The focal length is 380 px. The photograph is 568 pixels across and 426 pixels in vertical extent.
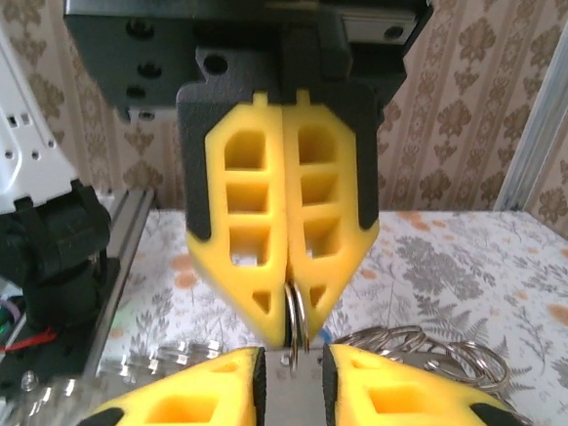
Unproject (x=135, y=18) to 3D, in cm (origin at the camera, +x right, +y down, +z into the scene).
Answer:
(-3.5, -4.6, 9.1)

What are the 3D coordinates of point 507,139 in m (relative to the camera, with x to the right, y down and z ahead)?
(0.444, -0.147, 0.747)

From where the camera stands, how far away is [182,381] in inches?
2.84

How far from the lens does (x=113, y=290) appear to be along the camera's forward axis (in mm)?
450

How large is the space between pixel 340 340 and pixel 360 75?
33.9cm

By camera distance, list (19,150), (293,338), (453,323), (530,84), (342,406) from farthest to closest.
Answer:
1. (530,84)
2. (453,323)
3. (19,150)
4. (293,338)
5. (342,406)

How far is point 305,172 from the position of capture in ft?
0.32

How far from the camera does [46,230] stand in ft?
1.06

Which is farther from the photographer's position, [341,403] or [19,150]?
[19,150]

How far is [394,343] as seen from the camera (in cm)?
41.3

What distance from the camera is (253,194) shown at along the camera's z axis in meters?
0.10

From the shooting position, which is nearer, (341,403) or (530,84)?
(341,403)

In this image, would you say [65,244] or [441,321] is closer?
[65,244]

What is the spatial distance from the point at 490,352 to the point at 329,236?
1.291ft

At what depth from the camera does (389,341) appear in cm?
41.4

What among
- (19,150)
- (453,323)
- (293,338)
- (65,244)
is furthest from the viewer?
(453,323)

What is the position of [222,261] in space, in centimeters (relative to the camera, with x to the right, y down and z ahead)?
(-1.5, 1.2, 9.4)

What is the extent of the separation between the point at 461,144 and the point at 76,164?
2.327 feet

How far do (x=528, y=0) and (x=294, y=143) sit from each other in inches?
29.40

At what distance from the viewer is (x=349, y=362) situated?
78 mm

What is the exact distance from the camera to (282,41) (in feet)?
0.32

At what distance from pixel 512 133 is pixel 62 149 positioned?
830mm
